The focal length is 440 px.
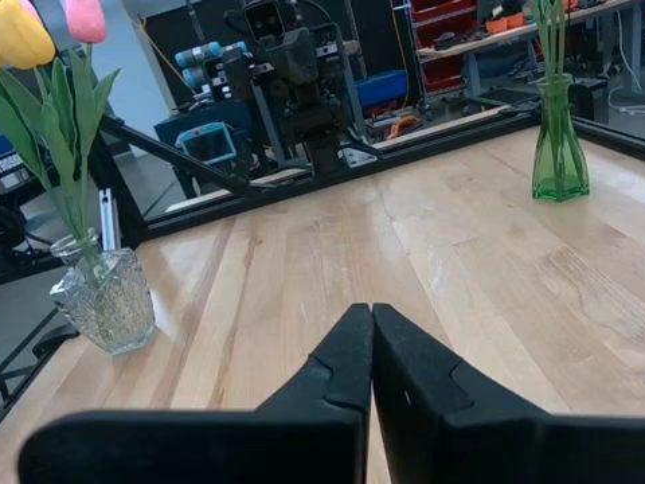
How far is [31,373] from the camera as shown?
18.60 inches

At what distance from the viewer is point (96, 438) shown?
35 millimetres

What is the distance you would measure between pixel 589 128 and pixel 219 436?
70.1 cm

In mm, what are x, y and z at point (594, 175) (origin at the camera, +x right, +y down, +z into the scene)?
(319, -78, 500)

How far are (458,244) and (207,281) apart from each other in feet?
1.01

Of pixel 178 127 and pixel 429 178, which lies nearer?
pixel 429 178

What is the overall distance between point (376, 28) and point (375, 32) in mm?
42

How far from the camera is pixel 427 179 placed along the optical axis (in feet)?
2.10

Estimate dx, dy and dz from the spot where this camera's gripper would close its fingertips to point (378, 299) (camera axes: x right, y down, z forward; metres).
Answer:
(0.040, 0.035, 0.302)

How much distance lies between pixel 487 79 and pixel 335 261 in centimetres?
372.0

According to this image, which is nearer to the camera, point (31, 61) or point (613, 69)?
point (31, 61)

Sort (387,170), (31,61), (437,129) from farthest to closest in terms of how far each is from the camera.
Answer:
(437,129) > (387,170) > (31,61)

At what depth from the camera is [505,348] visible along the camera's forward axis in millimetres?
309

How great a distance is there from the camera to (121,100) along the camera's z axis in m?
4.67

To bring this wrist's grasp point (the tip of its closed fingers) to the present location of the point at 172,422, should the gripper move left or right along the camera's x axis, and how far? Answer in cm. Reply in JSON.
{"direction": "left", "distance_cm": 2.5}

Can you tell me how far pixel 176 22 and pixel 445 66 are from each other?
9.423ft

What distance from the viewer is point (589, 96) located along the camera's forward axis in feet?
2.22

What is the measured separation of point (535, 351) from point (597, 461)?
0.30 metres

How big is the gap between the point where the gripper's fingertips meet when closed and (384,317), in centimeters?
1.5

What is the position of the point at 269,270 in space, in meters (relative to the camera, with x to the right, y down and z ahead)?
(-0.064, 0.035, 0.529)

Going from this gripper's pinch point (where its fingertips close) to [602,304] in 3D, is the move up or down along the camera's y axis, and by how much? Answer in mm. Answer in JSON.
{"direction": "down", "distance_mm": 28}

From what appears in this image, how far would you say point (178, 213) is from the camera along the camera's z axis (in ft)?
2.64

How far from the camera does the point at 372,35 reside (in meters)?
4.70

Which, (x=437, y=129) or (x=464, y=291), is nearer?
(x=464, y=291)

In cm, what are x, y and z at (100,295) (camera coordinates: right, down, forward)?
(-21.2, 5.1, 41.9)

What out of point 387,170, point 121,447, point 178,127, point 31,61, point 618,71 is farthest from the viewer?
point 618,71

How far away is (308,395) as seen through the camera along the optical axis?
61 mm
